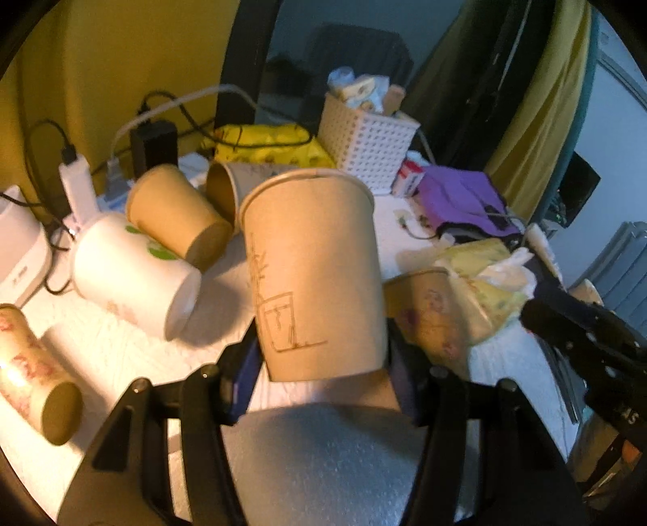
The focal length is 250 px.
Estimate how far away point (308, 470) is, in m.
0.112
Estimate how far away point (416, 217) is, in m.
0.321
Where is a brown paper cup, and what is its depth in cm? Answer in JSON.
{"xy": [421, 300], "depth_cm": 14.4}
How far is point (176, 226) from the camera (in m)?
0.152
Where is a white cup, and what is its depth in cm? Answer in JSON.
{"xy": [122, 269], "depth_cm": 11.1}
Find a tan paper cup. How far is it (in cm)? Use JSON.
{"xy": [306, 223], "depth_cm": 9.7}
